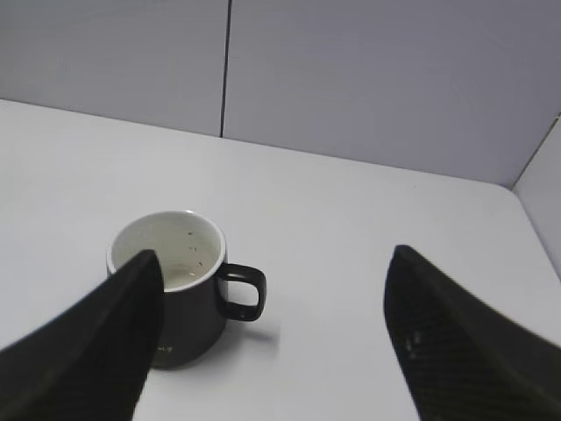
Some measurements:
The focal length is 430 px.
1. How far in front of the tool tip does the mug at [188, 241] sit along the gripper's pointing direction, ignoring sideways offset?
(1) 91 cm
(2) 9 cm
(3) 43 cm
(4) 20 cm
(4) 20 cm
2. lateral offset of the mug from the gripper fingers?
(1) 7 cm to the left
(2) 7 cm to the right
(1) 7 cm to the left
